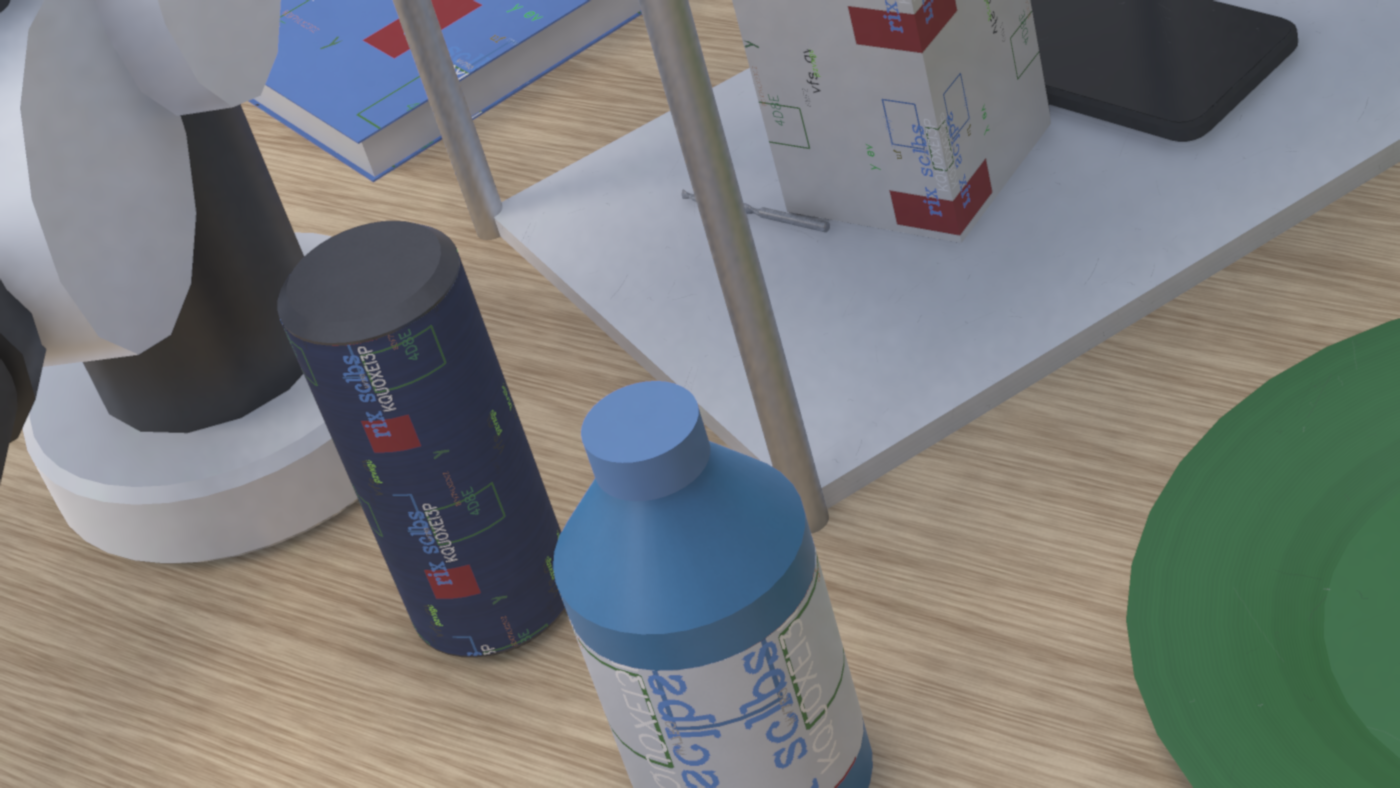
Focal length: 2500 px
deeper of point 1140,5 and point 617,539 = point 1140,5
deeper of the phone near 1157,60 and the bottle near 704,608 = the phone
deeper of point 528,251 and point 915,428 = point 528,251
